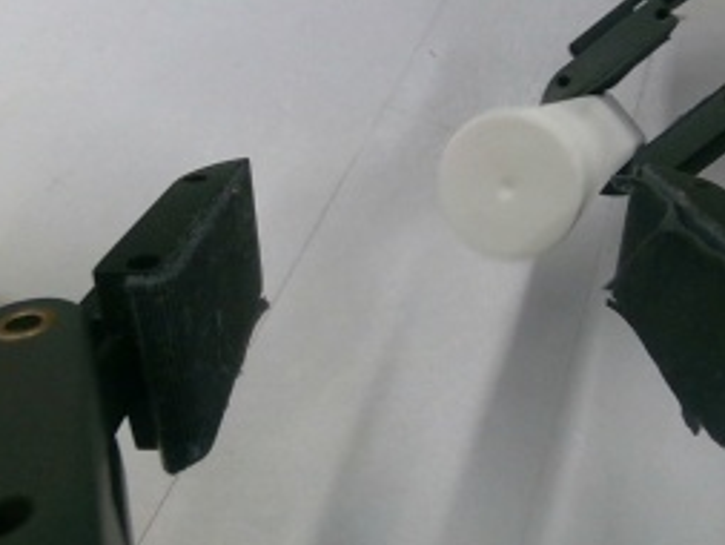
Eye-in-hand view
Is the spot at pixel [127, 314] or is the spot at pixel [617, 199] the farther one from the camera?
The spot at pixel [617, 199].
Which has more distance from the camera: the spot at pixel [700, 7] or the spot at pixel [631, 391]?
The spot at pixel [700, 7].
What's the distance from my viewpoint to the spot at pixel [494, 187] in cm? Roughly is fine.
11 centimetres.
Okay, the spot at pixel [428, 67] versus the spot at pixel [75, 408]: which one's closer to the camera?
The spot at pixel [75, 408].
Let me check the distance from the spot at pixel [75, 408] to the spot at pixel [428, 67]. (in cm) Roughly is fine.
22 centimetres.
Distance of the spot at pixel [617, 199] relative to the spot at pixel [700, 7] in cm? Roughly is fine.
13 centimetres.
